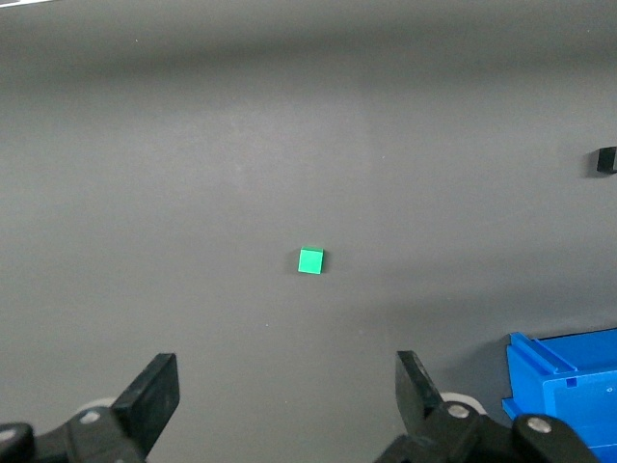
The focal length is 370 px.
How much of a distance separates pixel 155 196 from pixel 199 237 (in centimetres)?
9.9

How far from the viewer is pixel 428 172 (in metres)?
0.592

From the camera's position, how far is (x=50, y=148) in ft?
2.030

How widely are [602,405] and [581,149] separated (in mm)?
418

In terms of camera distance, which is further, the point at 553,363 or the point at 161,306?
the point at 161,306

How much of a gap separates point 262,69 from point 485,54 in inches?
13.54

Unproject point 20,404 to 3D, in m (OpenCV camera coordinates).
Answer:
(-0.529, 0.308, 0.676)

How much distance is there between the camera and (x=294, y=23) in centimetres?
57.5

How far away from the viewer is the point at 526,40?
0.561m

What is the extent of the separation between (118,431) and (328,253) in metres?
0.524

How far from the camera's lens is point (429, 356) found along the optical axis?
0.627 meters

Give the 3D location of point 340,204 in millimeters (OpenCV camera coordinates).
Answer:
(47, -50, 605)

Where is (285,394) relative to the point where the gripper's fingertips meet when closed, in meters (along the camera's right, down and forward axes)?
(-0.034, 0.215, 0.483)

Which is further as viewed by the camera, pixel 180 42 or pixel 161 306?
pixel 161 306

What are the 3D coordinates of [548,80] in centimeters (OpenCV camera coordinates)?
(36.2, -23.7, 56.7)

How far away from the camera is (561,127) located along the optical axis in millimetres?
574

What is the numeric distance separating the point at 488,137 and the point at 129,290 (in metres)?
0.643

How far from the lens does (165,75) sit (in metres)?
0.595

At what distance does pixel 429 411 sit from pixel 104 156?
2.153 feet

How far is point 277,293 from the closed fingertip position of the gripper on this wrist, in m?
0.467

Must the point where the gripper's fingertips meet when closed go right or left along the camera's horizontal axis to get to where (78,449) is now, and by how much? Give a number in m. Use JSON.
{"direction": "left", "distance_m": 0.047}

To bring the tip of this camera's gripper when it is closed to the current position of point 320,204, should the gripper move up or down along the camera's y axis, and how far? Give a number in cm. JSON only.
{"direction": "up", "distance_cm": 11.2}

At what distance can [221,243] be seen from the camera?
2.045 ft

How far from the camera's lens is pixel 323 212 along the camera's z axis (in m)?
0.608
